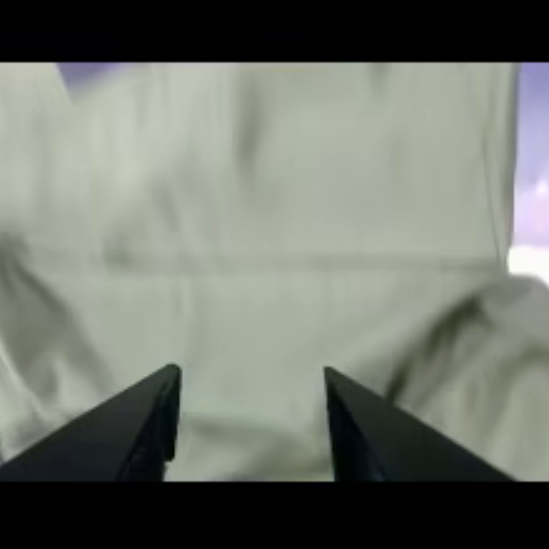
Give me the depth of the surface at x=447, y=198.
11.5 in
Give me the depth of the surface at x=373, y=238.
12.1 in
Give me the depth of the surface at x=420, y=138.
11.8 in
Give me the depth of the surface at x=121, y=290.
14.6 in
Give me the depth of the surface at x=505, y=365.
11.0 in
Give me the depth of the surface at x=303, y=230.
12.8 in
